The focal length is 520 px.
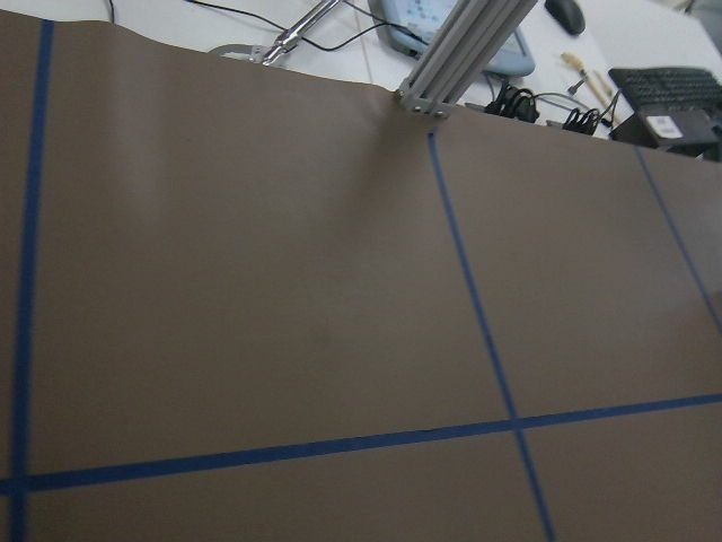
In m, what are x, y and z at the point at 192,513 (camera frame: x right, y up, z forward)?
(-0.116, -0.165, 0.361)

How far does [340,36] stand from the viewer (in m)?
0.836

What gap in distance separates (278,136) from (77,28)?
20.3cm

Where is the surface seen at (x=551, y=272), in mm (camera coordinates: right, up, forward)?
(243, 2, 672)

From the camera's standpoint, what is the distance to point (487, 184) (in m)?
0.687

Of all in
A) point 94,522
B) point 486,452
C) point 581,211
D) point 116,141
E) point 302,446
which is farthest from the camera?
point 581,211

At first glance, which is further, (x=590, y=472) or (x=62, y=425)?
(x=590, y=472)

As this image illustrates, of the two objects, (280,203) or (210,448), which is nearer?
(210,448)

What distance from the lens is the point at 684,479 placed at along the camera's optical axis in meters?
0.617

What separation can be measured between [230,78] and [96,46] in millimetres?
127

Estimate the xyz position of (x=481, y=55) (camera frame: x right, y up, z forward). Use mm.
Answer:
(128, 234, 563)

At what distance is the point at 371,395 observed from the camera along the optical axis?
0.467 meters

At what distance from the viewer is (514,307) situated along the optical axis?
0.609m

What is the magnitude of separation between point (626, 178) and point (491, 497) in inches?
25.02

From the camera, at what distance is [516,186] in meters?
0.716

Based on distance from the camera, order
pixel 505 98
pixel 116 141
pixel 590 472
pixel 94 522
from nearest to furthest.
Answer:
pixel 94 522 < pixel 116 141 < pixel 590 472 < pixel 505 98

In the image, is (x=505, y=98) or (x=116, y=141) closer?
(x=116, y=141)

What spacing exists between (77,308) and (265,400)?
156mm

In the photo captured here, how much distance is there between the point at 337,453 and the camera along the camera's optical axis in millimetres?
429

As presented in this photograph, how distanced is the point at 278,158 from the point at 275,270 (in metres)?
0.128

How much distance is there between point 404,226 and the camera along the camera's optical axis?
1.901ft

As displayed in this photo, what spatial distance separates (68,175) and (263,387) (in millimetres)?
232

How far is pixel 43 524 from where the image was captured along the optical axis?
31.9 cm
